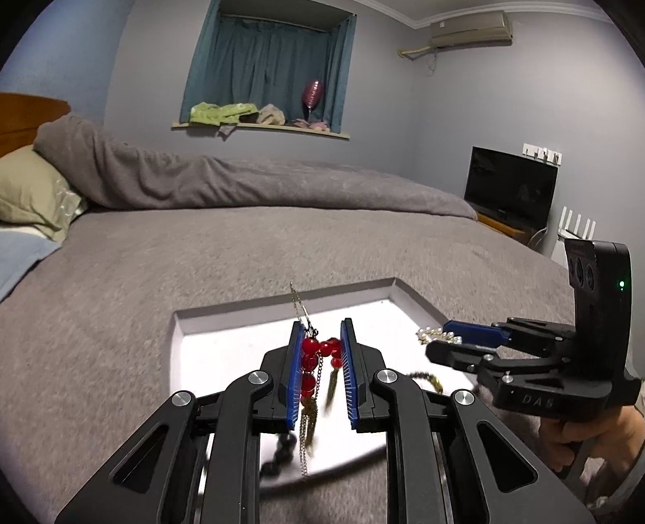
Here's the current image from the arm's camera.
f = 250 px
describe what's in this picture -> A black gripper holds a red beaded earring over a white tray on a grey bed, with a second hand-held gripper at the right and a TV and curtained window behind.
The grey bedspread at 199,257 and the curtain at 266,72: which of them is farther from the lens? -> the curtain
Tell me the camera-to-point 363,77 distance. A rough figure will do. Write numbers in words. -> two hundred five centimetres
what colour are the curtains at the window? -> They're teal blue.
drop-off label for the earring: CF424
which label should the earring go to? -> CF424
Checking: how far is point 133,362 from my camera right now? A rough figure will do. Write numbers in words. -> twenty centimetres
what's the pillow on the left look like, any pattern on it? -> It's mostly plain pale green with a patterned strip along one edge.
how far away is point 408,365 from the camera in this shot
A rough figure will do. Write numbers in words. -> twenty-five centimetres
